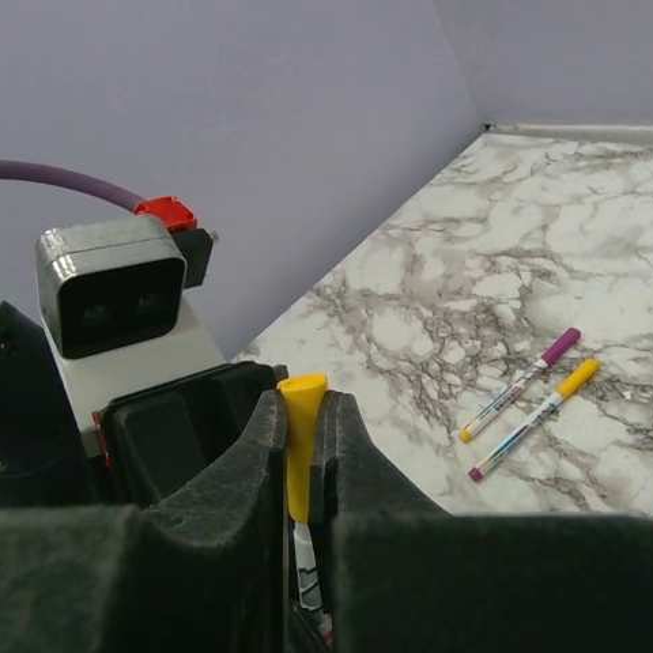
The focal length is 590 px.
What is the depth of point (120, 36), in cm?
64.7
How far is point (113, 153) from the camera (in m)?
0.680
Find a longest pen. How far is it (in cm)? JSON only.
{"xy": [588, 367], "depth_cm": 48.4}
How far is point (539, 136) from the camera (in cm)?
81.0
